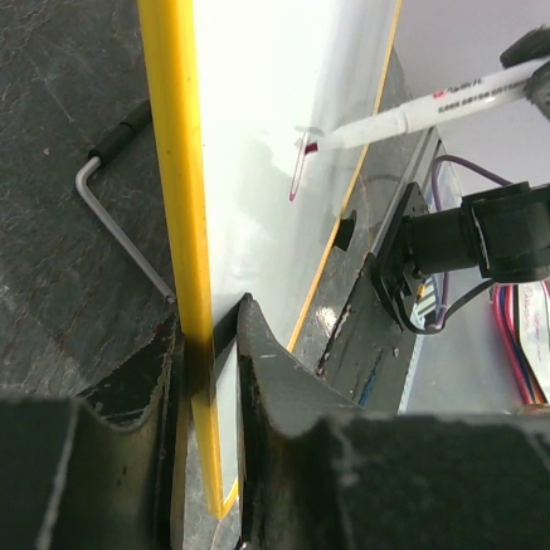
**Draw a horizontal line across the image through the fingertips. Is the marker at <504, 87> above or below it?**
above

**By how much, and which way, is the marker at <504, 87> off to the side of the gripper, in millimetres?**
right 90 millimetres

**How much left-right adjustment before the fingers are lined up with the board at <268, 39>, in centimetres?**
right 1.3 centimetres

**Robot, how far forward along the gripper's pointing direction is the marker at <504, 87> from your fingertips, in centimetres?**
about 5.3 centimetres

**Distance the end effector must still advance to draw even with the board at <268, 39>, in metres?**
about 0.018 metres

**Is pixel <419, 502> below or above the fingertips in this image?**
below

